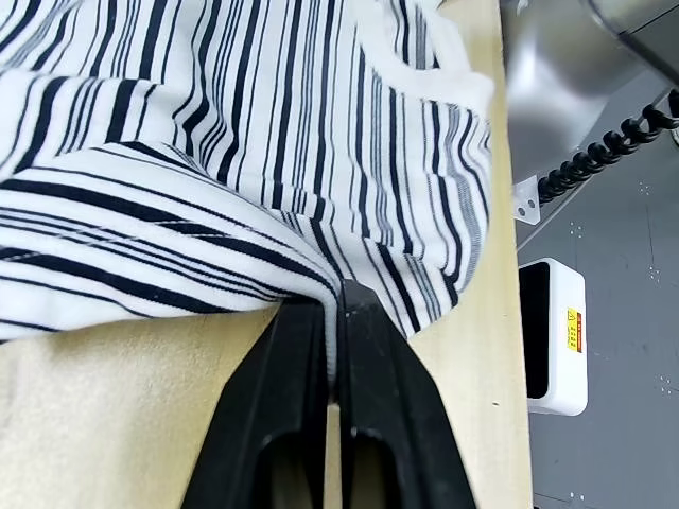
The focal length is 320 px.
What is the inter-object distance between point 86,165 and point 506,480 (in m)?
0.17

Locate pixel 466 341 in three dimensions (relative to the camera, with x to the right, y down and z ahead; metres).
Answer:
(0.051, 0.029, 0.132)

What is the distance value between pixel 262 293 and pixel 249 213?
22 mm

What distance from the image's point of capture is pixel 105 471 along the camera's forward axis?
0.267ft

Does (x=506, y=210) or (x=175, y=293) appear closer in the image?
(x=175, y=293)

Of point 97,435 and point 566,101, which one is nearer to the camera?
point 97,435

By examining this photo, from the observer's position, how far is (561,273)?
799mm

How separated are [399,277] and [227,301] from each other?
58 mm

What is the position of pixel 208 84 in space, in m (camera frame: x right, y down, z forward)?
(-0.049, -0.069, 0.118)

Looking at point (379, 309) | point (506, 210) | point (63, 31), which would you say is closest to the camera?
point (379, 309)

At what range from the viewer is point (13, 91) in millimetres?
90

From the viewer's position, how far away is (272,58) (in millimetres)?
133

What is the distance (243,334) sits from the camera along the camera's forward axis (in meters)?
0.10

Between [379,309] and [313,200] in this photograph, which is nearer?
[379,309]

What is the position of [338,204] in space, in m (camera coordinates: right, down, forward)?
(-0.001, -0.025, 0.120)

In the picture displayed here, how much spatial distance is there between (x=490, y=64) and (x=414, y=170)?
0.395 ft

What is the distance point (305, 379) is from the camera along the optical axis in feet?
0.20

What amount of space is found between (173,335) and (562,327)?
0.87 metres

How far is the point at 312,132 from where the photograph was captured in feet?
0.42

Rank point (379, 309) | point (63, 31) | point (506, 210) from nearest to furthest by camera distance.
point (379, 309) → point (63, 31) → point (506, 210)

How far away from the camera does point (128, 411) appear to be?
0.282ft

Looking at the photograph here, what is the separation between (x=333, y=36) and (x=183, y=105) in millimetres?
82

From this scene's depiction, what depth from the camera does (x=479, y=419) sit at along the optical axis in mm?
125
